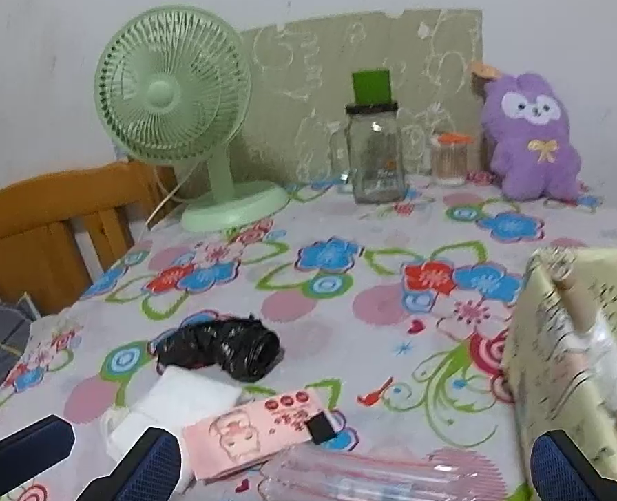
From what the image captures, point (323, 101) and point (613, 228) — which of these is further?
point (323, 101)

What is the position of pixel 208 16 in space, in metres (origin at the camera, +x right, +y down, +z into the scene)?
(-0.124, -0.281, 0.443)

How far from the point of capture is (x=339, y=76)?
0.649 m

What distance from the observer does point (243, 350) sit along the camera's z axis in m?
0.297

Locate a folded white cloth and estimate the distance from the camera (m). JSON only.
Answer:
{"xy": [180, 399], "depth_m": 0.260}

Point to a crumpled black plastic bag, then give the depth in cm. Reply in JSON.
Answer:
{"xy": [221, 351], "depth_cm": 29.8}

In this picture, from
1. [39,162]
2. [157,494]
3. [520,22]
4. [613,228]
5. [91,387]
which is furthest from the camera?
[39,162]

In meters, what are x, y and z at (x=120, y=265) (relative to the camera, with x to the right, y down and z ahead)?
(-0.264, 0.014, 0.554)

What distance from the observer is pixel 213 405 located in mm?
257

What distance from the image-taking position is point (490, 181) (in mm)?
619

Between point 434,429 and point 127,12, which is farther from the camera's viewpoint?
point 127,12

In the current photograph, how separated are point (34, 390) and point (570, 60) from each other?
2.784 ft

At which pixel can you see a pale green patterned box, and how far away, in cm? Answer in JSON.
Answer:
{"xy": [565, 365], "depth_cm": 13.5}

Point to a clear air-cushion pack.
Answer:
(379, 488)

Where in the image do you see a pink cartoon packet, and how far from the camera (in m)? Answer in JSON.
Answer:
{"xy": [255, 427], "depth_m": 0.238}

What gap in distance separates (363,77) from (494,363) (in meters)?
0.405

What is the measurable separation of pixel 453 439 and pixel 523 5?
0.652 metres

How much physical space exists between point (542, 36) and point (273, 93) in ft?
1.487

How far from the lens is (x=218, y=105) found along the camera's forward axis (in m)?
0.493

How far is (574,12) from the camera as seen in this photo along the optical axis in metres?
0.515

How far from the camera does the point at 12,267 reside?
902 millimetres

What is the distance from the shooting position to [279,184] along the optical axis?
2.245ft
